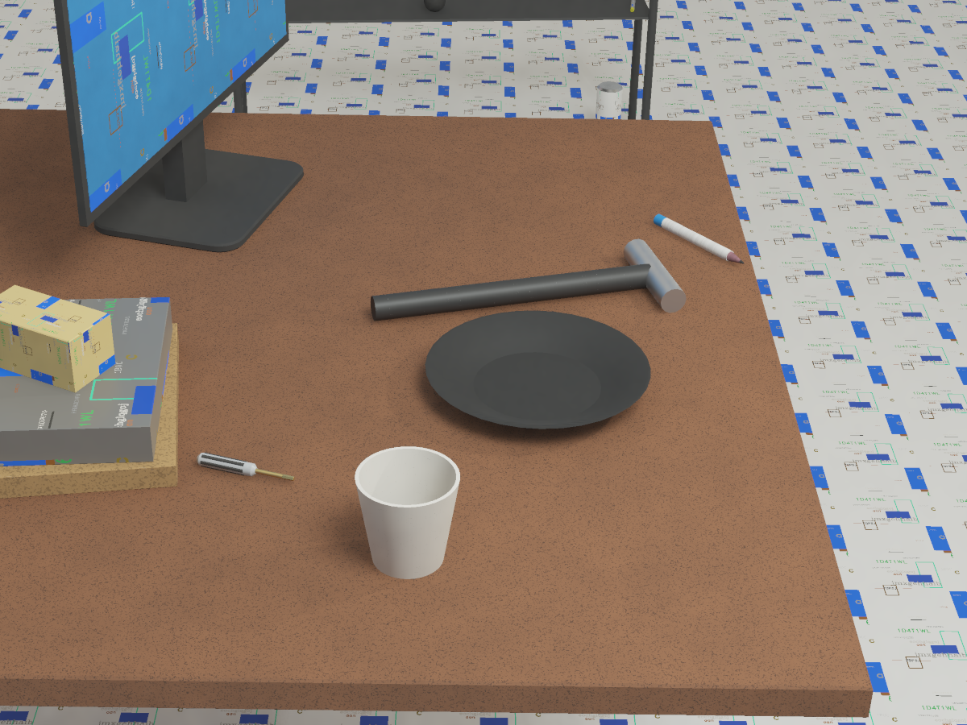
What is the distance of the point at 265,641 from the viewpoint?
1.266 meters

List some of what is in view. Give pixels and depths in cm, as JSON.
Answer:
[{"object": "monitor", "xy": [159, 110], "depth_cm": 173.8}, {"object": "plate", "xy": [537, 369], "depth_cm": 159.4}]

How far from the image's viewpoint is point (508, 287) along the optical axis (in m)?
1.687

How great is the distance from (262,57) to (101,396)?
66.6cm

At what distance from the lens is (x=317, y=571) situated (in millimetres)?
1338

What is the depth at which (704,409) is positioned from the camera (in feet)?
5.077

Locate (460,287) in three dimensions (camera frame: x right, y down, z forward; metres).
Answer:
(-0.023, -0.074, 1.681)

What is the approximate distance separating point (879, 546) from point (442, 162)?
931mm

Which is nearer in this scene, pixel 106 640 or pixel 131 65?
pixel 106 640

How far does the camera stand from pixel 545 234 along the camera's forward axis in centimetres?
183.8

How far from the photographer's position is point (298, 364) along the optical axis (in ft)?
5.252

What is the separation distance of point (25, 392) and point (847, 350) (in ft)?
5.936

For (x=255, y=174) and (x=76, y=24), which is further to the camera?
(x=255, y=174)

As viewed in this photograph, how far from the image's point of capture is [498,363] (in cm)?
160.1

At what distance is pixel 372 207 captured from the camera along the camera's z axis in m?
1.885

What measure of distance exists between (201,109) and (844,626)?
3.025 feet

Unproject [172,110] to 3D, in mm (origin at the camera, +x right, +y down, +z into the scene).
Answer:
(-321, -260, 1767)

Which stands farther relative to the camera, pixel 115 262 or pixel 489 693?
pixel 115 262
